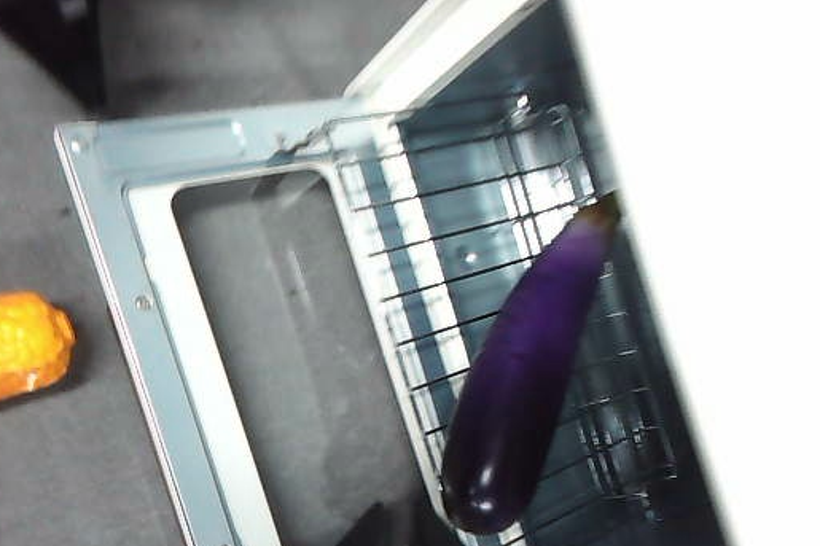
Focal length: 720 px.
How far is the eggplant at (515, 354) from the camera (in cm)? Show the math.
True size ≈ 4.5 cm
Opposite edges: (484, 345), (571, 372)
Apparent size = sqrt((571 - 484)^2 + (372 - 345)^2) = 91 px
Distance = focal length * true size / apparent size = 720 * 4.5 / 91 = 35.6 cm
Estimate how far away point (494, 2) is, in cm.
29.8
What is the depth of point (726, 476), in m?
0.27
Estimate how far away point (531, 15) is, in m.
0.29
